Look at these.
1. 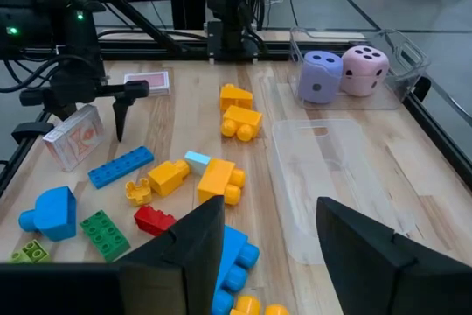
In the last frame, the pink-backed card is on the left.
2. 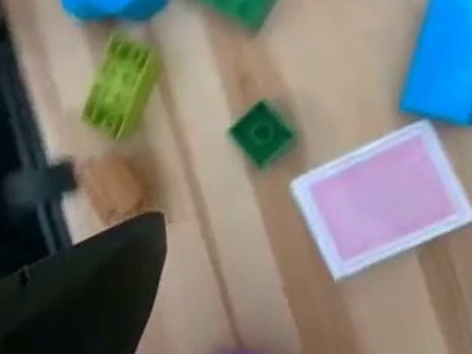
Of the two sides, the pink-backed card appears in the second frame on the right.
